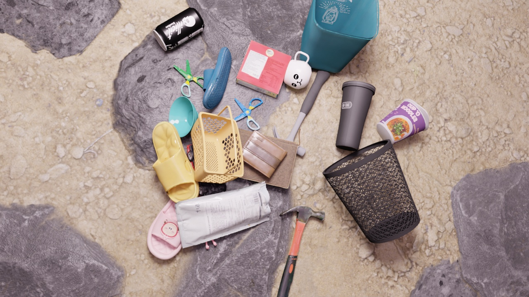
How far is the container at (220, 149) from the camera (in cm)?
104.7
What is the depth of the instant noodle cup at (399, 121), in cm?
121.6
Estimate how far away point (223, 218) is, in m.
1.06
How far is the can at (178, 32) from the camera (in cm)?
118.4
